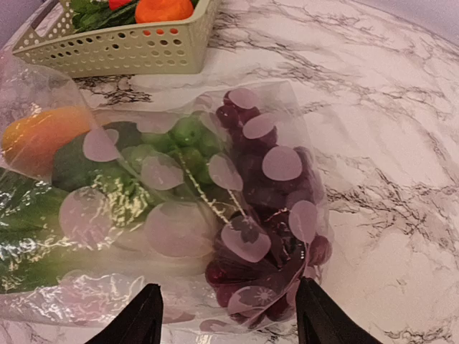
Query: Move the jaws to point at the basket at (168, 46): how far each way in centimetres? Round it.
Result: Left 6 centimetres, up 10 centimetres.
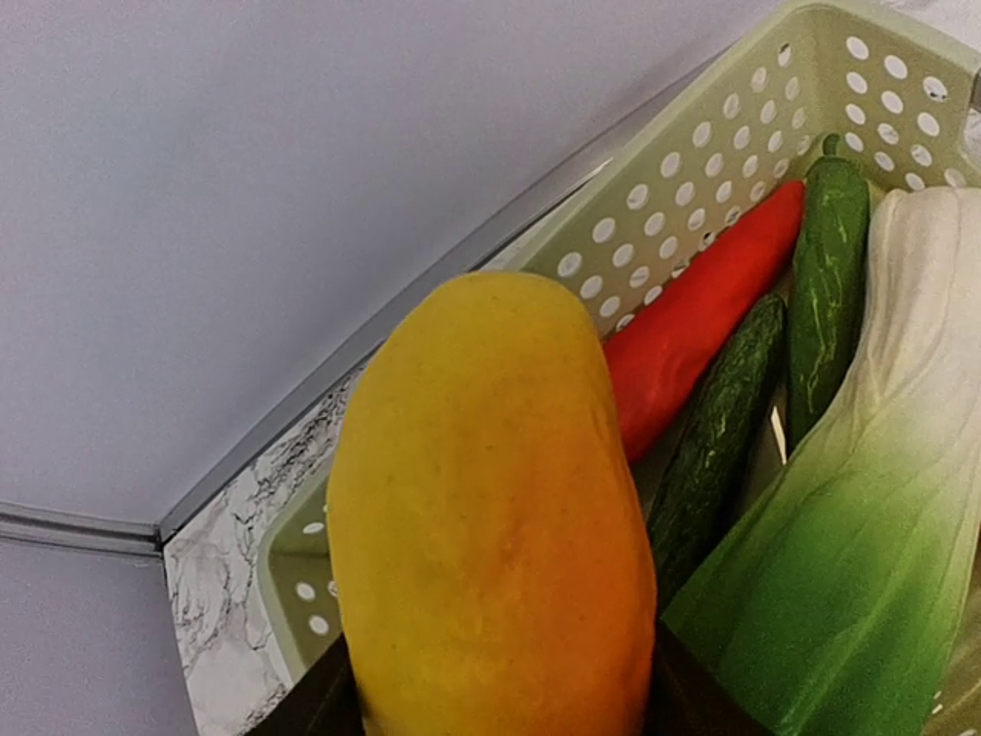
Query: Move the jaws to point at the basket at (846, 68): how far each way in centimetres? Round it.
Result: Right 11 centimetres, up 13 centimetres.
